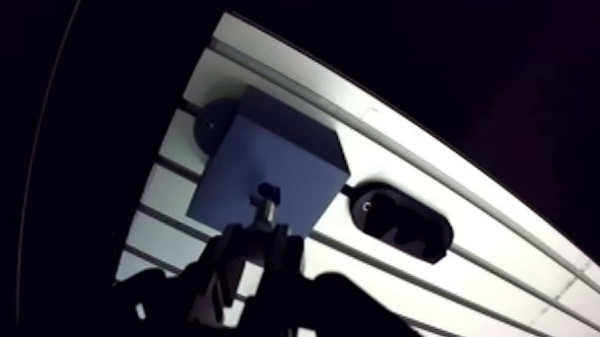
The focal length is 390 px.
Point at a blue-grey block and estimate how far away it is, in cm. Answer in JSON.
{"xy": [280, 151], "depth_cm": 21.6}
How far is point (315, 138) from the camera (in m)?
0.246
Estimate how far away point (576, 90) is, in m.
1.235
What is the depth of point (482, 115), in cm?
127.2
